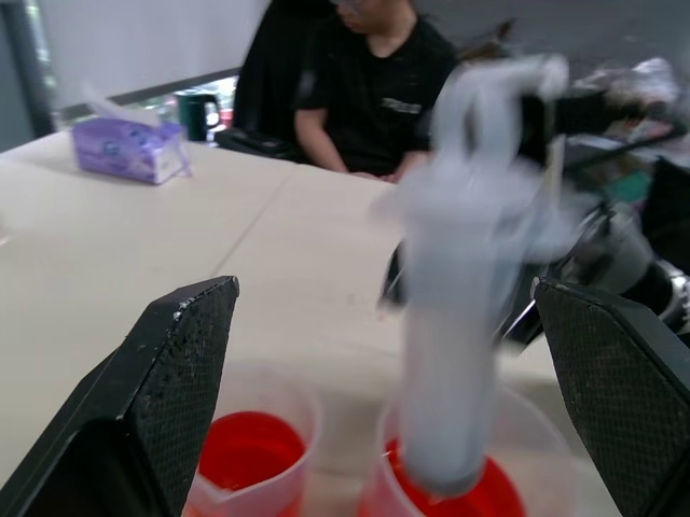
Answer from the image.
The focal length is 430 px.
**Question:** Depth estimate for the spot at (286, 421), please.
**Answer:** 24.3cm

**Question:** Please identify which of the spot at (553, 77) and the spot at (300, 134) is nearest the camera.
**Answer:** the spot at (553, 77)

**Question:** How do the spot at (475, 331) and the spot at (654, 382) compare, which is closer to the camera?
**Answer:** the spot at (654, 382)

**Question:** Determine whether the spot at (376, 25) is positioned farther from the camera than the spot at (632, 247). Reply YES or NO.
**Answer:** YES

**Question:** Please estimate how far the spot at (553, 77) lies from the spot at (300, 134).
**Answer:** 96.0cm

